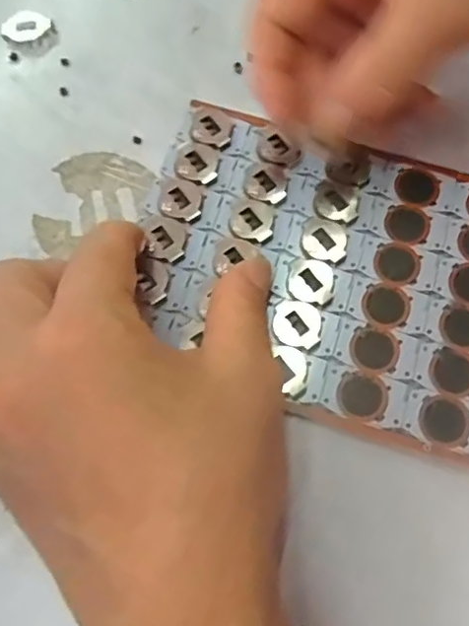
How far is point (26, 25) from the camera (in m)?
0.249
